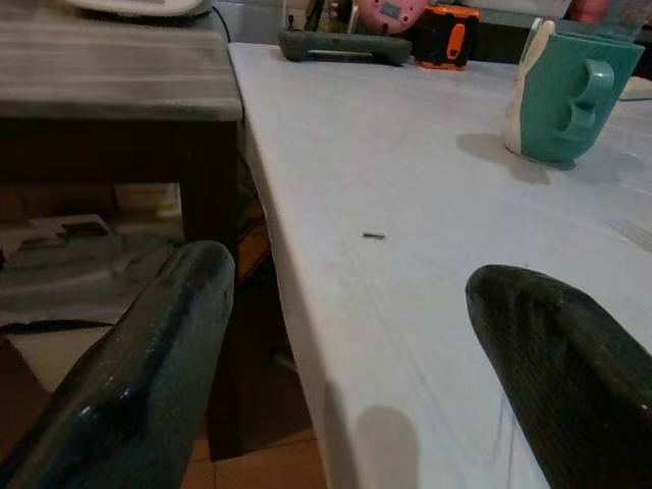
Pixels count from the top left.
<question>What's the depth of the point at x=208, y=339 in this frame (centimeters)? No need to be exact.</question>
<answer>approximately 8 centimeters</answer>
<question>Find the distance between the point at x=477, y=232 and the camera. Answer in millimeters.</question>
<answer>approximately 237 millimeters</answer>
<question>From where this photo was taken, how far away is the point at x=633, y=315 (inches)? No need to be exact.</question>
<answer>approximately 8 inches</answer>
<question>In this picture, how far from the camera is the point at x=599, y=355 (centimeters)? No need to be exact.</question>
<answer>approximately 6 centimeters</answer>
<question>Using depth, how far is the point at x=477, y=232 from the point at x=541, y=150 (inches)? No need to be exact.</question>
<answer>approximately 6 inches</answer>
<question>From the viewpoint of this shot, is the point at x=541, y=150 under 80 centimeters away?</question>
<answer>yes</answer>
